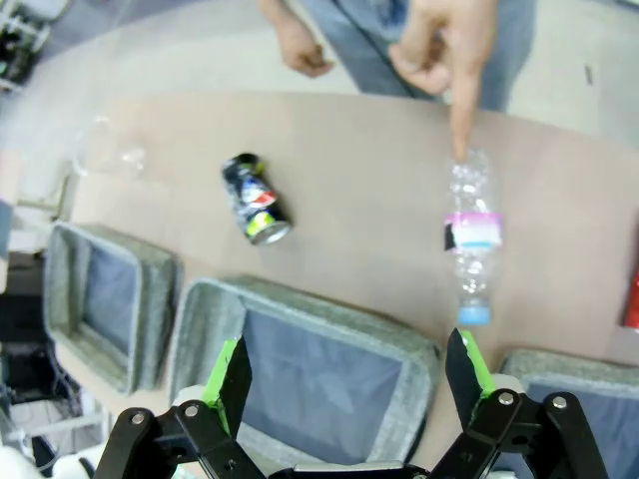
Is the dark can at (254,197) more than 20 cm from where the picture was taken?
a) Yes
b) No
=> a) Yes
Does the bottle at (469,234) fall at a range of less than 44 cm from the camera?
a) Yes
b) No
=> a) Yes
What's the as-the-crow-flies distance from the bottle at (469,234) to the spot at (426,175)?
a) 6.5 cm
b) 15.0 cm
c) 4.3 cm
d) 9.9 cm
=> d) 9.9 cm
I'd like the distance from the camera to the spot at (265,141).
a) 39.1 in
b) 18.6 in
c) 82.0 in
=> b) 18.6 in
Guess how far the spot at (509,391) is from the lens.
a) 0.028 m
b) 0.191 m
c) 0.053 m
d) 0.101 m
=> d) 0.101 m
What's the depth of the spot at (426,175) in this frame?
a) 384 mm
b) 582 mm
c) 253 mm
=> a) 384 mm
